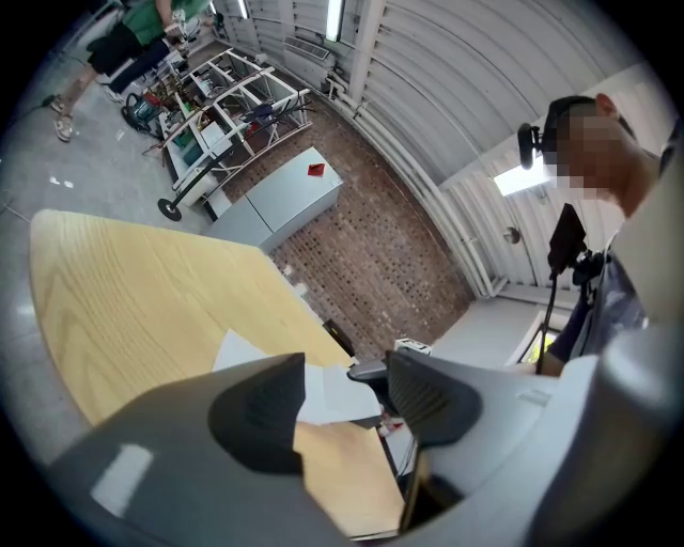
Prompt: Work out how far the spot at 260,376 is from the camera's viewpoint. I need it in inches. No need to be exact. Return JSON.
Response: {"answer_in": 3}

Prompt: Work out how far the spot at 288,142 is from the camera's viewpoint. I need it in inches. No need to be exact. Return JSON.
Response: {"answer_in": 75}

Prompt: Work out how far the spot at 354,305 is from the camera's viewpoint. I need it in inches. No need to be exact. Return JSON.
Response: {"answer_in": 84}

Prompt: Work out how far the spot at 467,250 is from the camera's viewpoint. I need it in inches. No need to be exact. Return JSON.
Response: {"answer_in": 78}

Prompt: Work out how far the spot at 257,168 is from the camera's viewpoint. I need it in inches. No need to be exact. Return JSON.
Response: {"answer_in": 74}

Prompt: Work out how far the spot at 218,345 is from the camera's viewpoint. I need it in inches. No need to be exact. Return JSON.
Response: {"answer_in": 6}

